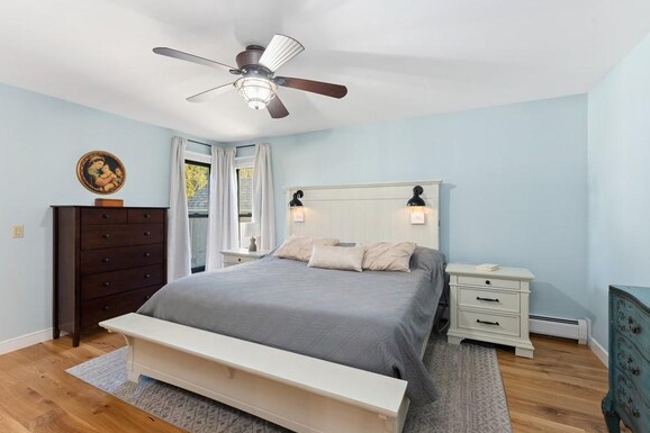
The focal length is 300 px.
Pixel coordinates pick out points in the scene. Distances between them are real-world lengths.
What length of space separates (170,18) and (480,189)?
3.25 metres

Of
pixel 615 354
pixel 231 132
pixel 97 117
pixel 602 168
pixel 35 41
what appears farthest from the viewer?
pixel 231 132

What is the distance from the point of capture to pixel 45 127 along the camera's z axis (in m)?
3.05

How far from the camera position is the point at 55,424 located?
1.80 metres

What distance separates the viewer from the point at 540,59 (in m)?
2.34

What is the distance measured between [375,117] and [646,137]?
7.79 feet

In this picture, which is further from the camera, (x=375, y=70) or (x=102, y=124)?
(x=102, y=124)

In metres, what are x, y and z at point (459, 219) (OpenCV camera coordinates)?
(1.56, 0.04, 3.48)

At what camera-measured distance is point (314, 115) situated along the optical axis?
360 cm

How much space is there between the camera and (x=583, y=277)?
9.83 ft

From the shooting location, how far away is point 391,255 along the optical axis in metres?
2.92

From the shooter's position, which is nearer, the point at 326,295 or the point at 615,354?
the point at 615,354

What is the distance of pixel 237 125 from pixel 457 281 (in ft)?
10.7

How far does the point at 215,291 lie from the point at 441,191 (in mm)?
2735

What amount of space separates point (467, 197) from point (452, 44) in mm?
1812

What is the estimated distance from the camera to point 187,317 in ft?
6.89

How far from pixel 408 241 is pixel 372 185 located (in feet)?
2.69

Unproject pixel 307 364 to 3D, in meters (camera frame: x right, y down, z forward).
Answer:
(-0.09, 0.78, 1.55)

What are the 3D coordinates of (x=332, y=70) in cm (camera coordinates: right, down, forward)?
(6, -121, 249)

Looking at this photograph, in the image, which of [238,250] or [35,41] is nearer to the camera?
[35,41]

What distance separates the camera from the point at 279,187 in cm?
457

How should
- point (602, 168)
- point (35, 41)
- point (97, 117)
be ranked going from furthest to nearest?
point (97, 117), point (602, 168), point (35, 41)

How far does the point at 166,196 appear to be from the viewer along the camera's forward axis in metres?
4.30
